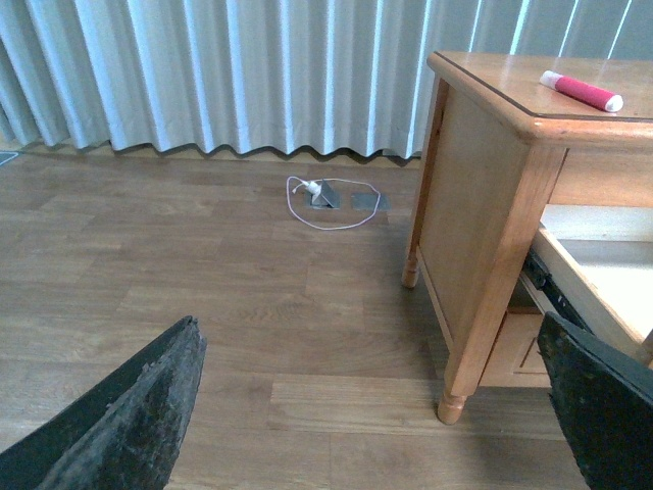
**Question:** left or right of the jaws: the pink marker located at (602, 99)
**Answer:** Pretty sure it's right.

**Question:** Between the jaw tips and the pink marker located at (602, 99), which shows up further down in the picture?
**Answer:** The jaw tips are further down in the picture.

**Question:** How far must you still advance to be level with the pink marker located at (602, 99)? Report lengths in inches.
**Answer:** Something like 13 in.

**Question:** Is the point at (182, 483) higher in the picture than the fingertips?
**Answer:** No.

